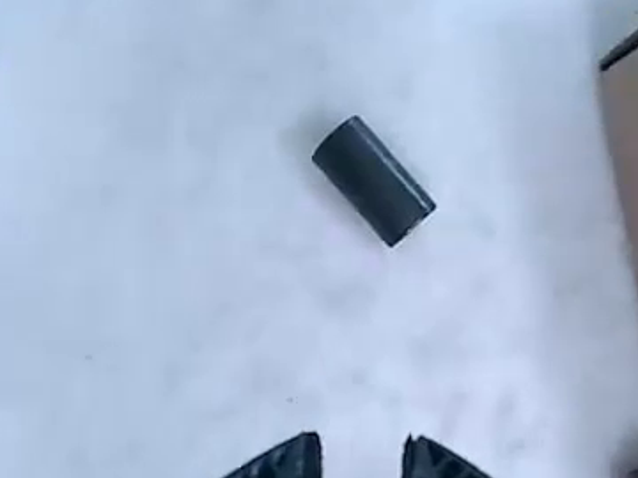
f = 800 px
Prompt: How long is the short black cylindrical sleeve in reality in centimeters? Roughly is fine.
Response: 3 cm.

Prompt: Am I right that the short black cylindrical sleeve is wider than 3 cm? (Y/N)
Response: N.

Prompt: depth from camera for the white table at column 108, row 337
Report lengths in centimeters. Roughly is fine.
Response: 23 cm.

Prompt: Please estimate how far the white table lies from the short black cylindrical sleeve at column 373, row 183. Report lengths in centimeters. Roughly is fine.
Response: 9 cm.

